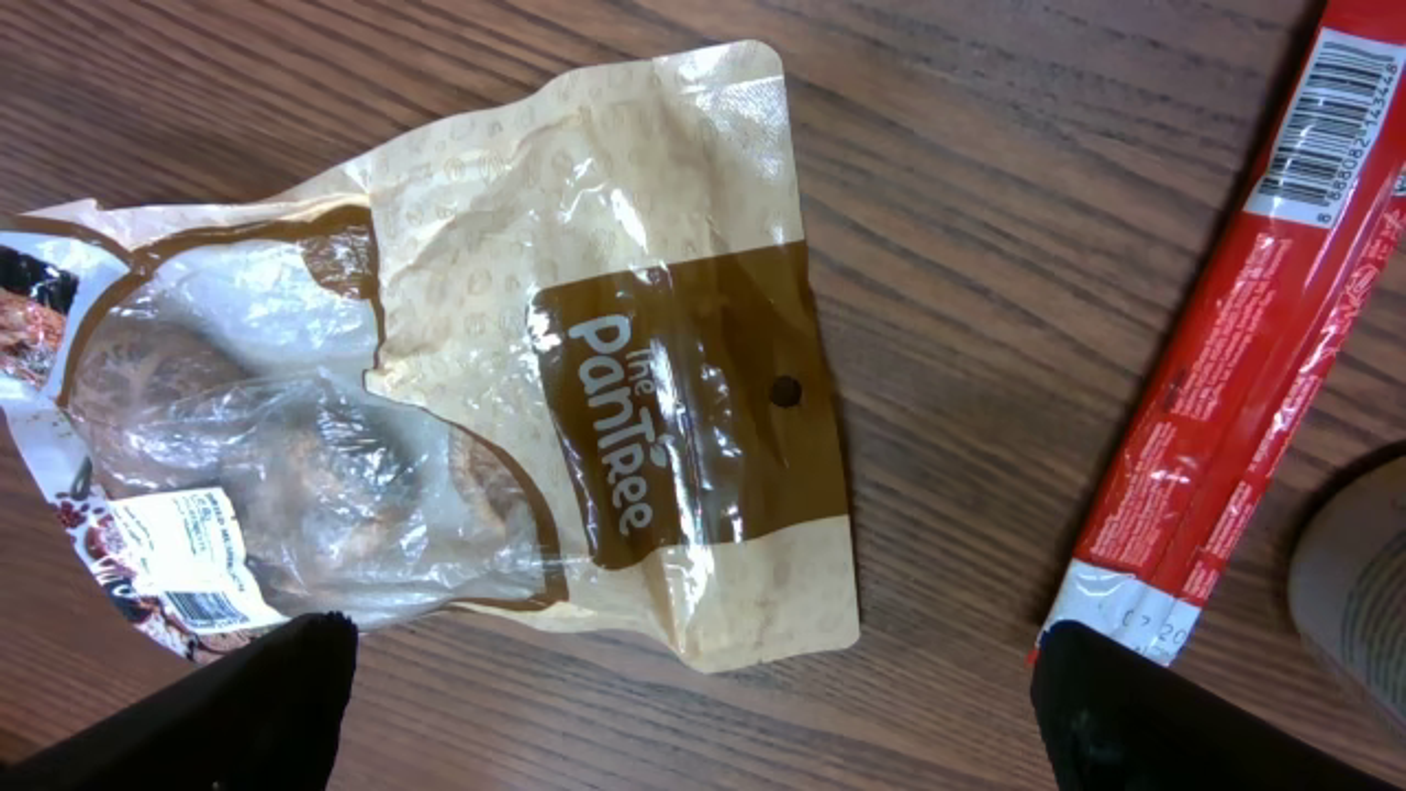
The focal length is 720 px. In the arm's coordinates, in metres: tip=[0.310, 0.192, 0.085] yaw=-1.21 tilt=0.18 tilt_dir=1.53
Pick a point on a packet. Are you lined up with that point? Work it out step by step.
Packet: at (1310, 238)
Spot straight below the gripper: (753, 427)
Offset right in the picture ~ 0.106 m
Offset up in the picture ~ 0.046 m
Picture right, in the arm's axes = (cos(yaw), sin(yaw)) = (cos(-1.21), sin(-1.21)) = (0.353, -0.936)
Picture up, in the arm's axes = (-sin(yaw), cos(yaw)) = (0.936, 0.353)
Move = offset right * picture right + offset up * picture up = 0.106 * (0.353, -0.936) + 0.046 * (0.936, 0.353) = (0.080, -0.083) m
New position = tip + move = (0.310, 0.192) + (0.080, -0.083) = (0.390, 0.109) m
Distance to move = sqrt(0.080**2 + (-0.083)**2) = 0.115 m
Lined up (within 0.02 m)? 0.115 >= 0.02, so no
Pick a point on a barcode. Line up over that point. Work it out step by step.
Barcode: at (1345, 91)
Spot straight below the gripper: (753, 427)
Offset right in the picture ~ 0.106 m
Offset up in the picture ~ 0.073 m
Picture right, in the arm's axes = (cos(yaw), sin(yaw)) = (cos(-1.21), sin(-1.21)) = (0.353, -0.936)
Picture up, in the arm's axes = (-sin(yaw), cos(yaw)) = (0.936, 0.353)
Move = offset right * picture right + offset up * picture up = 0.106 * (0.353, -0.936) + 0.073 * (0.936, 0.353) = (0.106, -0.073) m
New position = tip + move = (0.310, 0.192) + (0.106, -0.073) = (0.416, 0.119) m
Distance to move = sqrt(0.106**2 + (-0.073)**2) = 0.129 m
Lined up already (within 0.02 m)? 0.129 >= 0.02, so no
